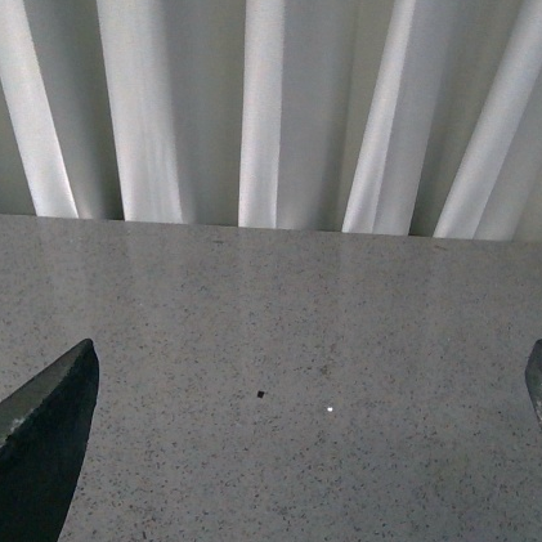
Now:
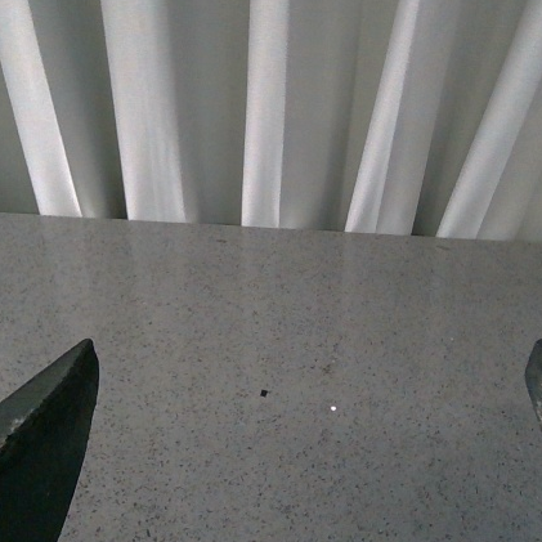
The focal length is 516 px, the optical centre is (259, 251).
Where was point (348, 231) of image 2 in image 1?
[345, 231]
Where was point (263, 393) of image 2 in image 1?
[259, 394]
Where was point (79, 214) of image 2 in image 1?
[75, 215]
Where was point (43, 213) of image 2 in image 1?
[39, 214]
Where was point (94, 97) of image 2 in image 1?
[90, 98]
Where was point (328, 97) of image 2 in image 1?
[325, 97]
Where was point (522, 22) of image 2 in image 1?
[517, 22]
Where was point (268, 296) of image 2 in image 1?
[265, 297]
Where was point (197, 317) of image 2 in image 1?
[194, 318]
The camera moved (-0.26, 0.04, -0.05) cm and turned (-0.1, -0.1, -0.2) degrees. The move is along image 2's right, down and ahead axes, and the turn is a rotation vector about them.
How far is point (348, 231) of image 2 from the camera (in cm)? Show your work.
In image 1: (345, 231)
Lens distortion: small
Without the rotation = (345, 231) rotated by (0.1, 0.1, 0.2) degrees = (346, 230)
Parallax in x = 346 − 348 = -2 px, too small to triangulate
Estimated depth ≈ 67.7 cm
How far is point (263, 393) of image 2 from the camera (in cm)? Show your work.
In image 1: (259, 394)
Lens distortion: small
Without the rotation = (259, 394) rotated by (0.1, 0.1, 0.2) degrees = (259, 393)
Parallax in x = 259 − 263 = -4 px, too small to triangulate
Estimated depth ≈ 43.9 cm
